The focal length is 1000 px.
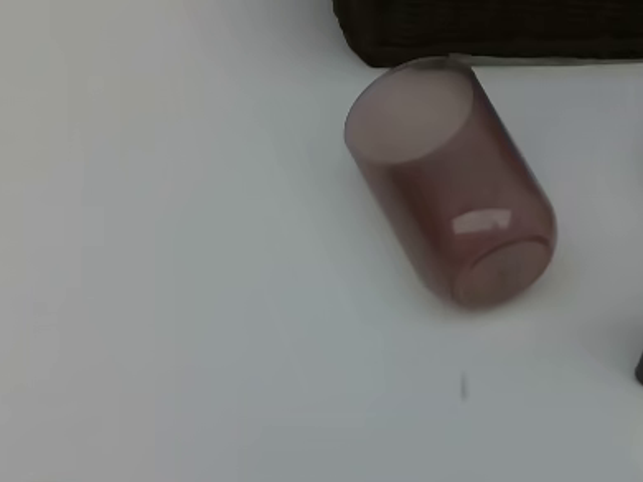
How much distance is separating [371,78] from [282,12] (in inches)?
2.79

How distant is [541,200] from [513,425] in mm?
93

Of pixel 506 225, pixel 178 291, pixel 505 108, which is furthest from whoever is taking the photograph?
pixel 505 108

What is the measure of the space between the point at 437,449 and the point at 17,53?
12.31 inches

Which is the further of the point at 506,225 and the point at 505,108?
the point at 505,108

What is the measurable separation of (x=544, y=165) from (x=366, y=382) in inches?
5.93

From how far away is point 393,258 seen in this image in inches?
18.07

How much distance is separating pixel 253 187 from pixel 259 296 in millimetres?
64

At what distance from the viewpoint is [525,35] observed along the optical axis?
513mm

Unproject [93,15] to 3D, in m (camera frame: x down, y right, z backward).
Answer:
(-0.123, -0.125, -0.563)

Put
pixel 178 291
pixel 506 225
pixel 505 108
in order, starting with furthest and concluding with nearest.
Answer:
pixel 505 108 → pixel 178 291 → pixel 506 225

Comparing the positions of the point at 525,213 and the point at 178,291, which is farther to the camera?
the point at 178,291

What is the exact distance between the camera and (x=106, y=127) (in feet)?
1.679

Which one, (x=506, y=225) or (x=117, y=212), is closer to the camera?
(x=506, y=225)

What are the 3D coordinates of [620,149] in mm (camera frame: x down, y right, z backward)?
(-46, 150, -496)

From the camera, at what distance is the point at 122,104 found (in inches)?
20.52

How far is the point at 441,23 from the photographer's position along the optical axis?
0.504m

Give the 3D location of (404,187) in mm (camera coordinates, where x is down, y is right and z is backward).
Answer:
(-23, 35, -424)

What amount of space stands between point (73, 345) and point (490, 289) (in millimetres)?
180

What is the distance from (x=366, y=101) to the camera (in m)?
0.445

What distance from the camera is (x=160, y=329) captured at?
438 millimetres

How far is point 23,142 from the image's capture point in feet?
1.661

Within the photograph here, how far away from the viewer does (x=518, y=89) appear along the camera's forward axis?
1.715 feet
